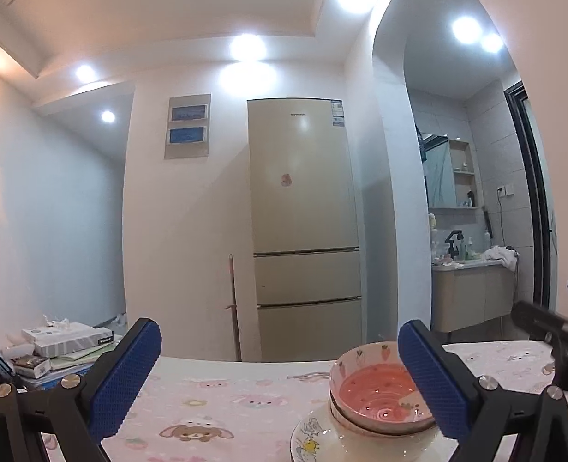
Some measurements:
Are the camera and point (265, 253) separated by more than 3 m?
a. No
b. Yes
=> a. No
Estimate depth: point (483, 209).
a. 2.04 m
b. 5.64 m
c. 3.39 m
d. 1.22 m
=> a. 2.04 m
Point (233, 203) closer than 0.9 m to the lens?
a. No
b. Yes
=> a. No
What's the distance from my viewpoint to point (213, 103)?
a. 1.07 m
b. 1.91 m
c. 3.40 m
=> b. 1.91 m
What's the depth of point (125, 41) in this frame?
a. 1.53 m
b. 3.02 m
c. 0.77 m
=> a. 1.53 m
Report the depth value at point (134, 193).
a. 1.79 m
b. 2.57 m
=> a. 1.79 m
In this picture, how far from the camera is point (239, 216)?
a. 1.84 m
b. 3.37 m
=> a. 1.84 m
